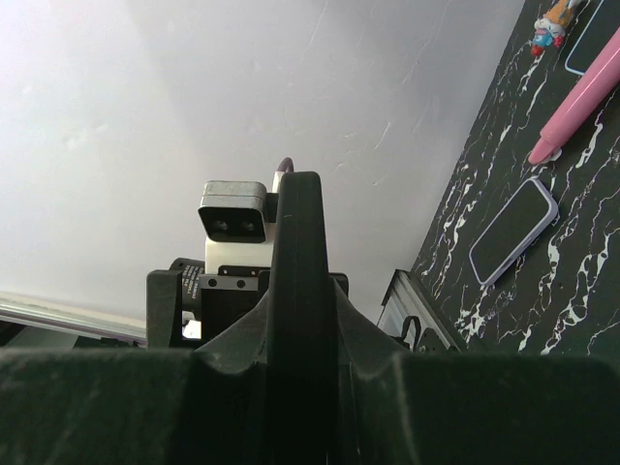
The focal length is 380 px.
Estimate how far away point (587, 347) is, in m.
0.371
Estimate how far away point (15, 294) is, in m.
0.823
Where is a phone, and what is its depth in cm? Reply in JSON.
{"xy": [530, 208], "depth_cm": 48.2}
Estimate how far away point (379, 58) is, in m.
0.697
